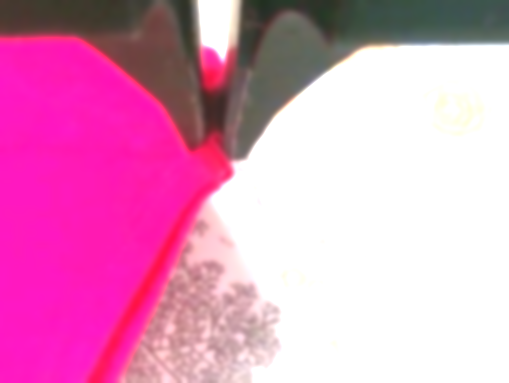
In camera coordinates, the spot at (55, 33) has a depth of 3.4cm.
